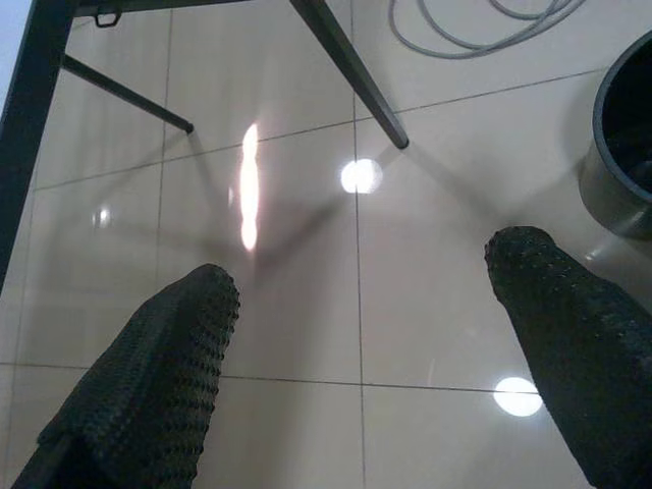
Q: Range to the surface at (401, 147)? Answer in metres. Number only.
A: 0.85
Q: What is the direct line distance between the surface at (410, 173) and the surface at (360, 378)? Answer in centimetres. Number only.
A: 42
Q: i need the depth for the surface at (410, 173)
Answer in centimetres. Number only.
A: 84
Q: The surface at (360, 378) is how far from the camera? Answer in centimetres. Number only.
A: 83
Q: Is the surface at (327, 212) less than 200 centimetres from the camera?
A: yes
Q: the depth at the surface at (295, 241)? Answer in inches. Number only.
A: 36
